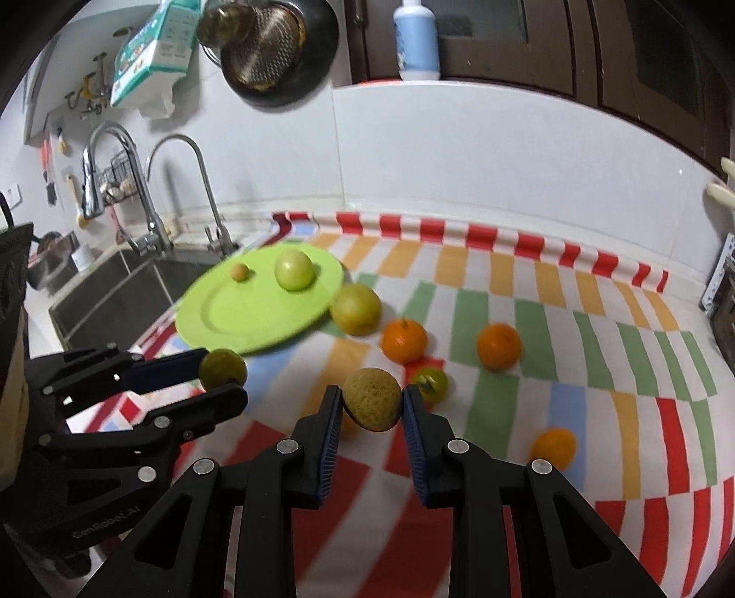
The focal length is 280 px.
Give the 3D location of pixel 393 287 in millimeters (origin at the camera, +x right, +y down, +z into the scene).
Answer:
(27, -35, 337)

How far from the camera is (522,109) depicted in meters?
0.258

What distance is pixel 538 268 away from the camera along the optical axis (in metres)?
0.351

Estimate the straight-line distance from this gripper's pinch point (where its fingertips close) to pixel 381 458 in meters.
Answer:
0.083

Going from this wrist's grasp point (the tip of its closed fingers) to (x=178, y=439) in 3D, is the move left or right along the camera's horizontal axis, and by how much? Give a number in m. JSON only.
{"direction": "left", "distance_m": 0.086}

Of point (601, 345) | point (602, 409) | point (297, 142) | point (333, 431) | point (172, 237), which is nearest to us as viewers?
point (333, 431)

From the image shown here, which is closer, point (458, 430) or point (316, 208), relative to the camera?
point (458, 430)

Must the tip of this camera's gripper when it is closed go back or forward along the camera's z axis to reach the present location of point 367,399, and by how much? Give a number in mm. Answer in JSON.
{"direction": "back", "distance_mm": 21}

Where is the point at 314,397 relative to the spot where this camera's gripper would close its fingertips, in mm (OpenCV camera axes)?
(-48, 31, 97)

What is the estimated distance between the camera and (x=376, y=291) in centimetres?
33.2

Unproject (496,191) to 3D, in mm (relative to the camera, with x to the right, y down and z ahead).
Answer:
(181, -181, 351)

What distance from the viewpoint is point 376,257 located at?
39.4cm

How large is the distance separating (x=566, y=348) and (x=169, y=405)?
32.2 cm

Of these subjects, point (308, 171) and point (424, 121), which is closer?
point (424, 121)

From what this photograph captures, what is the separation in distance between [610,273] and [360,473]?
0.441 meters

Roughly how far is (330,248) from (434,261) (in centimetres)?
16.3

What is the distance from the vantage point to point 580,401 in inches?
7.56

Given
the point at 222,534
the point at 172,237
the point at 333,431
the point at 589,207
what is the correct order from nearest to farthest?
1. the point at 222,534
2. the point at 333,431
3. the point at 589,207
4. the point at 172,237

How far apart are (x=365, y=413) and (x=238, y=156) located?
21.83 inches

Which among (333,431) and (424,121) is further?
(424,121)

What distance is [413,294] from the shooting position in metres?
0.323

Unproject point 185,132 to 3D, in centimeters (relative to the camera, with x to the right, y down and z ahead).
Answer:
(-42.0, -41.5, 43.4)

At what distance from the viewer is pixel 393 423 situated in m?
0.111

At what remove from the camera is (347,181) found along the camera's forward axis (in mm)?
425

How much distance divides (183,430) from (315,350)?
17.3 centimetres

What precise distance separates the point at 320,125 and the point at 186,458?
18.45 inches

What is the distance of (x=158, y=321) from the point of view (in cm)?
32.5
